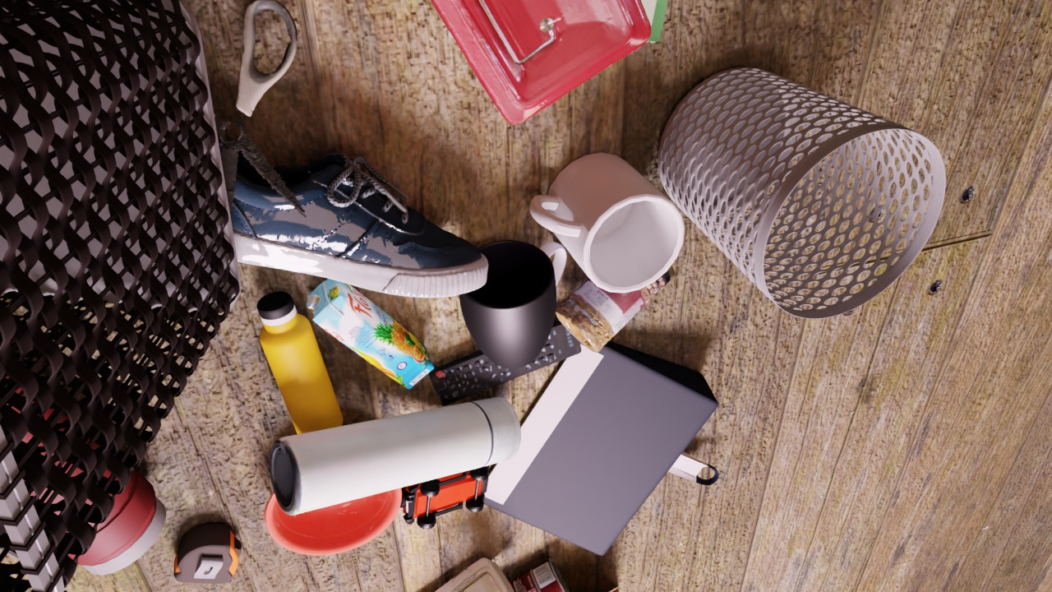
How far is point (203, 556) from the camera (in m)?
0.722
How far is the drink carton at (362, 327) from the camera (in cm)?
66.0
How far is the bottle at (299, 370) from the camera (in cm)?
65.4
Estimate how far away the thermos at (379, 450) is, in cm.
69.4
